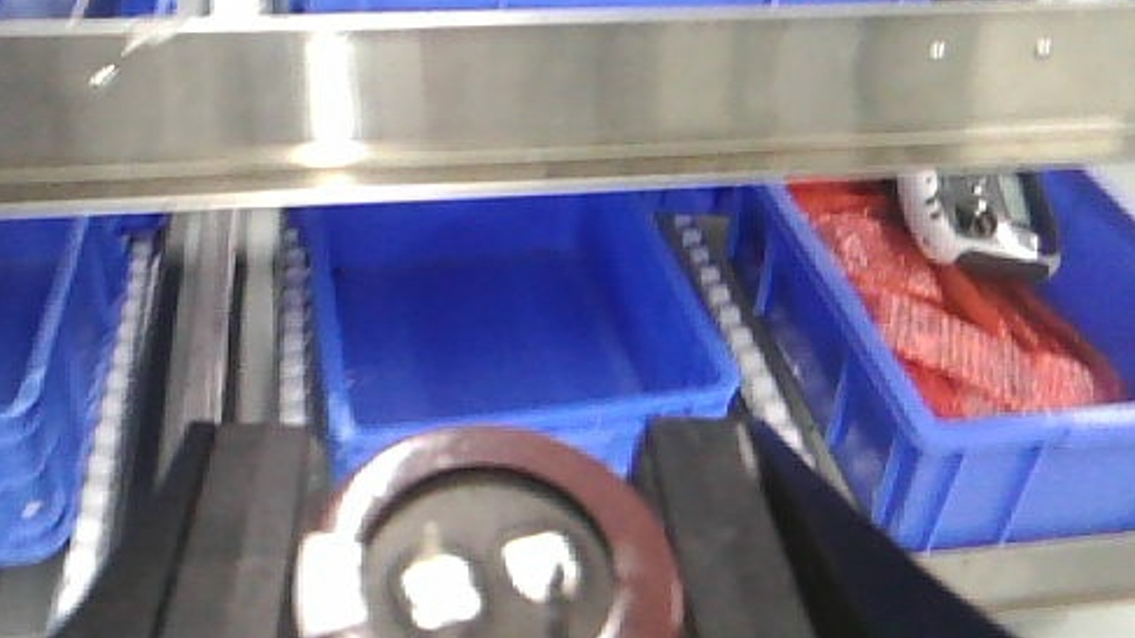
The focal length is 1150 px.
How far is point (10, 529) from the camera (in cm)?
90.5
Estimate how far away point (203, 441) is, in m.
0.105
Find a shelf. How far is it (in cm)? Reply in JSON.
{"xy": [427, 117], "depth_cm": 55.5}
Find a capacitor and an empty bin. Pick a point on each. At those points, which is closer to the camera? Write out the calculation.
Capacitor: at (490, 578), depth ≈ 9.2 cm
Empty bin: at (490, 315), depth ≈ 107.9 cm
Depths: 9.2 < 107.9
Closer: capacitor
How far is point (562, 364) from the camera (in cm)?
104.2
